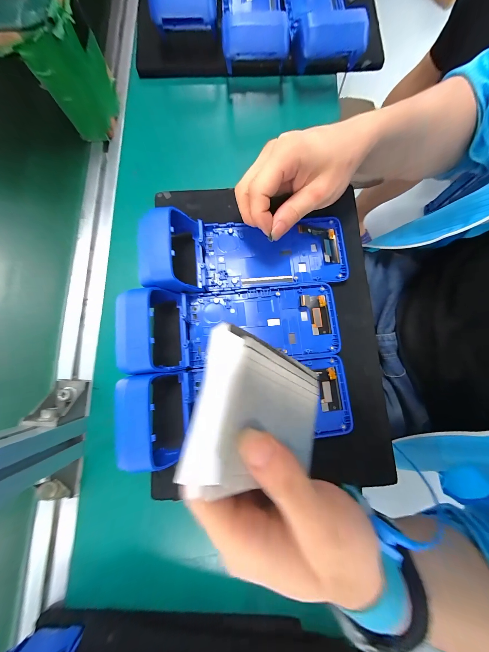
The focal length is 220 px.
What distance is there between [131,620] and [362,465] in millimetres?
263

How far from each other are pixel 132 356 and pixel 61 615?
10.23 inches

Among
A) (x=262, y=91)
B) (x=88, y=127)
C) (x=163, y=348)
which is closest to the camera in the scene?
(x=163, y=348)

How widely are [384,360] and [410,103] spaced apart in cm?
30.0

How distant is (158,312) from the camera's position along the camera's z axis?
25.3 cm

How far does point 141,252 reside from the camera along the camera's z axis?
0.731 feet

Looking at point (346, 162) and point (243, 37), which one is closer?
point (346, 162)

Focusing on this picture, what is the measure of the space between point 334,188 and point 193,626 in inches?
16.88

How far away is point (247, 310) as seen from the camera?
0.25 m

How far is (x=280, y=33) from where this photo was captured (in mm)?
266

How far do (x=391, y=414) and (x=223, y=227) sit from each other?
0.35 metres

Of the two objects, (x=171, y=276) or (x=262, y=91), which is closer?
(x=171, y=276)

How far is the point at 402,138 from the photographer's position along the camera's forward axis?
223 mm

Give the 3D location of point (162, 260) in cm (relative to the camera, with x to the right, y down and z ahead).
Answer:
(-8.0, -6.4, 21.8)

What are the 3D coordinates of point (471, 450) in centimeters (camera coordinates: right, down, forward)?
(22.0, 12.0, 21.6)

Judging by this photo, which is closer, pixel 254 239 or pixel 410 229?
pixel 254 239

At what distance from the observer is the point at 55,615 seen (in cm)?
21.3

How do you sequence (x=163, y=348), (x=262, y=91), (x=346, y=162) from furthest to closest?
(x=262, y=91) → (x=163, y=348) → (x=346, y=162)

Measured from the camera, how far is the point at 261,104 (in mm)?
313

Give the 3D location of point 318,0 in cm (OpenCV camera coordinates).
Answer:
(10.8, -47.4, 32.6)

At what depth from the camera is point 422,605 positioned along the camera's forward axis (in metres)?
0.14

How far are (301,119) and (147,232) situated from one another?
0.955 feet

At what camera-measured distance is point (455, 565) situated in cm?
18.5
